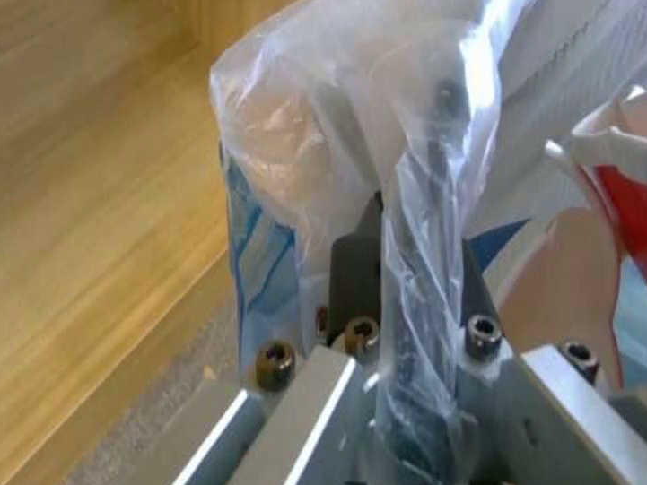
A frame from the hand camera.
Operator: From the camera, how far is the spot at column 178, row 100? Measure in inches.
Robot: 18.7 inches
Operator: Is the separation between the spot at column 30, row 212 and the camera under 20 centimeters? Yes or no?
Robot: no
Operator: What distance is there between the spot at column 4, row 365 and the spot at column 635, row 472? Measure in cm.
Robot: 39.9 centimeters
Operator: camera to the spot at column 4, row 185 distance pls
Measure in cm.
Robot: 39.6 centimeters
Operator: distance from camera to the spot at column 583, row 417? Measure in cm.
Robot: 7.2 centimeters
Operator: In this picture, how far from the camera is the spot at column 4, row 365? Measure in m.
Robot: 0.339 meters
